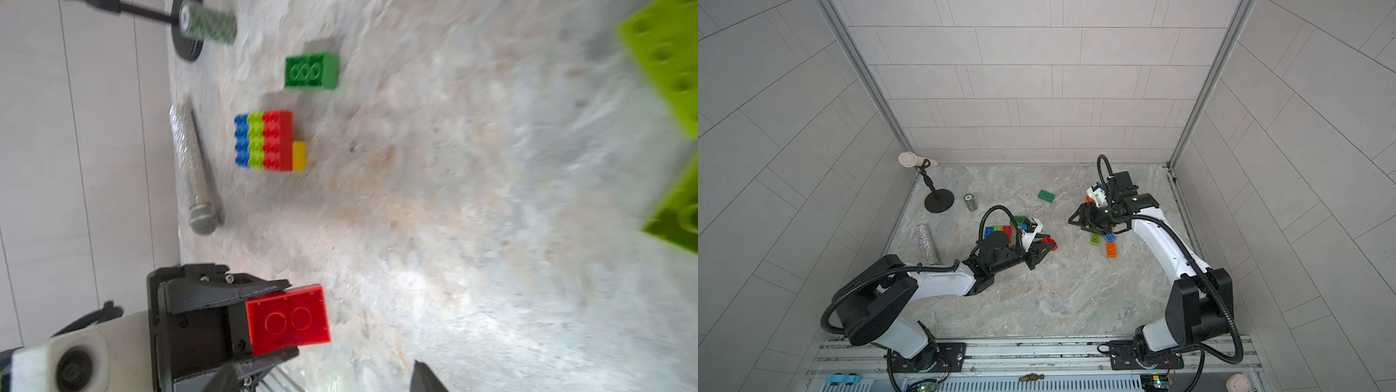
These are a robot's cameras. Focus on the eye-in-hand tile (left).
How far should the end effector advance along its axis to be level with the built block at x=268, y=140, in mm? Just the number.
290
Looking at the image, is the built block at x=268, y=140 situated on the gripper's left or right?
left
